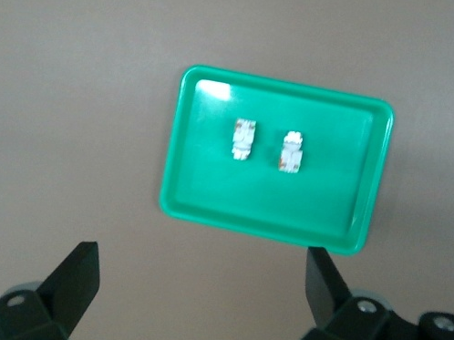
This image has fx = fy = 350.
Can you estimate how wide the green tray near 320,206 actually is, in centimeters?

33.9 cm

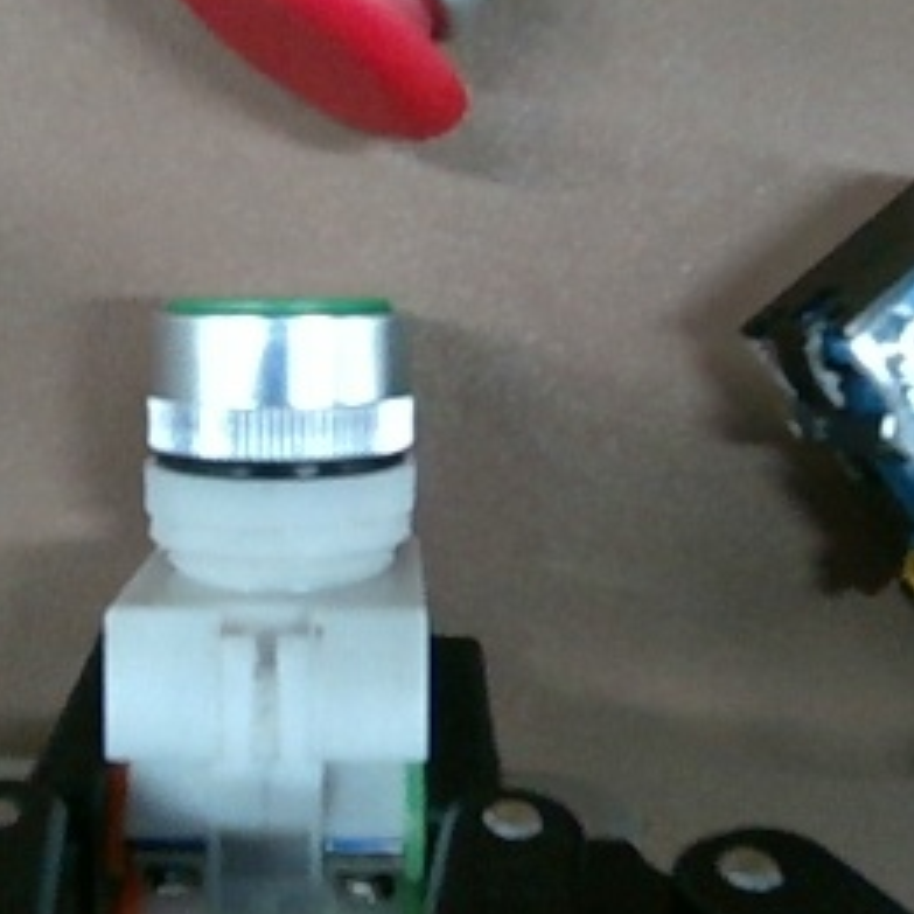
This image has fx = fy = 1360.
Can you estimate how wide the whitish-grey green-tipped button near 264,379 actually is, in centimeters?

1.5 cm

